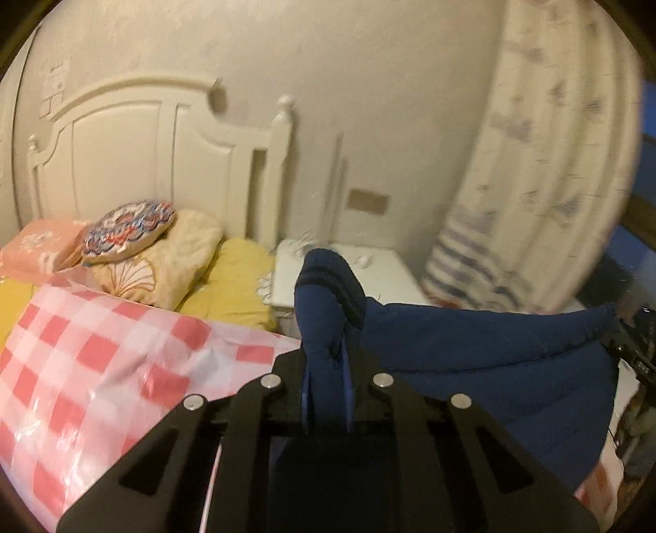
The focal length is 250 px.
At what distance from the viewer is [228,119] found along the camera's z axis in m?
0.762

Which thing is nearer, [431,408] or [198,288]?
[431,408]

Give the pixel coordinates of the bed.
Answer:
(102,369)

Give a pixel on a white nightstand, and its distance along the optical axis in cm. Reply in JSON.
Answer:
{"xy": [369, 279], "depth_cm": 88.6}

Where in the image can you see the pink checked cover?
(82, 348)

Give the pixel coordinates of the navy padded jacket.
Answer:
(492, 369)

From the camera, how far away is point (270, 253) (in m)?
0.952

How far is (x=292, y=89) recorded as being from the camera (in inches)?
28.88

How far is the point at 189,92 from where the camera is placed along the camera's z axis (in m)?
0.633

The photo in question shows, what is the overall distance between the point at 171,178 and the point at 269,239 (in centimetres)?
47.4

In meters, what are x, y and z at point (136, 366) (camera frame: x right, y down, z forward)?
(-0.237, 0.122, 0.232)

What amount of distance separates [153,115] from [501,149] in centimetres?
125.3

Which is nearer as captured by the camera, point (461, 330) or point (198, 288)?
point (461, 330)

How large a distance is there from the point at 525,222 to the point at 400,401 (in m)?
0.803

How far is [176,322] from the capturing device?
0.321 m

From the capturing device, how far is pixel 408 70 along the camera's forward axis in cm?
71.4

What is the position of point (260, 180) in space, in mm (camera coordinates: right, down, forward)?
(-248, -328, 876)

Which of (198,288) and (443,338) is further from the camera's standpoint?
(198,288)

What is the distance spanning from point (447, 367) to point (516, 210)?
2.510ft

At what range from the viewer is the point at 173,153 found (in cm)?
75.0

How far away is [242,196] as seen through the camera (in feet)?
2.890
